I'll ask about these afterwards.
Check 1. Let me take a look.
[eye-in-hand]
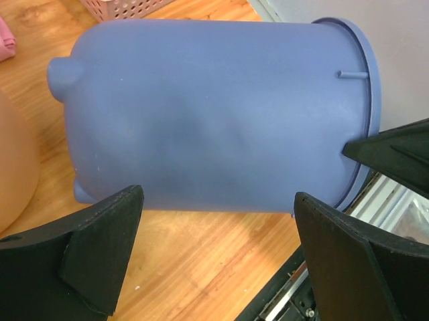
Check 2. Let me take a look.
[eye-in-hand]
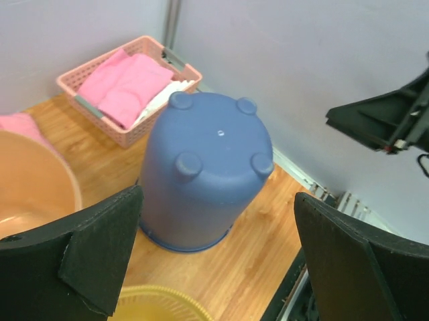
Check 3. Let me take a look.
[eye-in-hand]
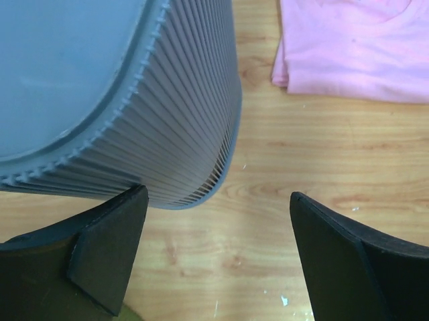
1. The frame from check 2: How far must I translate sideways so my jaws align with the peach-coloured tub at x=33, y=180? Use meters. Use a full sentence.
The side offset from the fingertips to the peach-coloured tub at x=33, y=180 works out to 0.314 m left.
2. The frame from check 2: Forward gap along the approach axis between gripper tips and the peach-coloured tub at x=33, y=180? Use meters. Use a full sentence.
Ignoring sideways offset, the peach-coloured tub at x=33, y=180 is ahead of the fingertips along the gripper's axis by 0.168 m.
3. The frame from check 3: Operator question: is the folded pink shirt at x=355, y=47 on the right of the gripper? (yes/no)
yes
